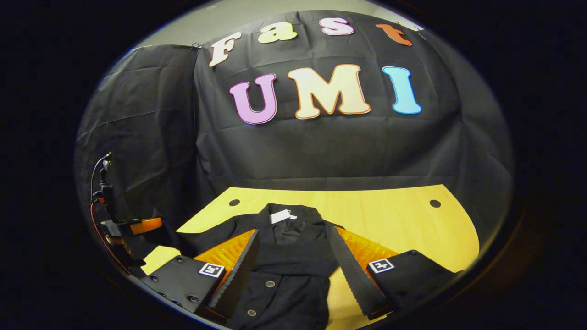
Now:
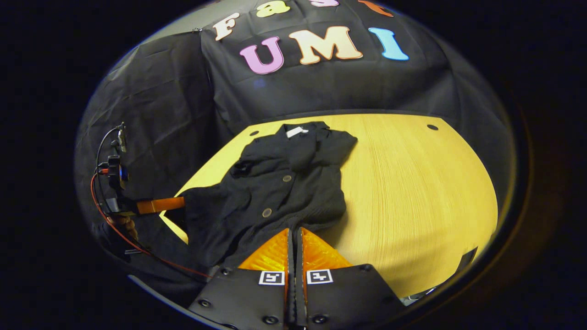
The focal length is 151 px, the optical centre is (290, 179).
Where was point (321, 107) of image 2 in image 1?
[312, 175]
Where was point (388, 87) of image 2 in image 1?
[392, 151]
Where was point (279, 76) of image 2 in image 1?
[270, 129]
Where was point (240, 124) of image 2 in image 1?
[222, 178]
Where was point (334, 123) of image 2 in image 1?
[327, 208]
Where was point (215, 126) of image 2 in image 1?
[195, 178]
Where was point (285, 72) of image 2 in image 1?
[277, 125]
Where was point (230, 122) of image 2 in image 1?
[211, 175]
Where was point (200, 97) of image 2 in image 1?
[181, 141]
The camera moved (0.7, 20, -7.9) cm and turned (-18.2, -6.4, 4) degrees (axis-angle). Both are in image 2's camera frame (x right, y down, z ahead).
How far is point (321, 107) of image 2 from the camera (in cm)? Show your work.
Match in image 1: (312, 175)
Lens distortion: too large to triangulate
Depth ≈ 80.2 cm
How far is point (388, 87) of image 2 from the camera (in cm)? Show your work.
Match in image 1: (392, 151)
Lens distortion: too large to triangulate
Depth ≈ 53.9 cm
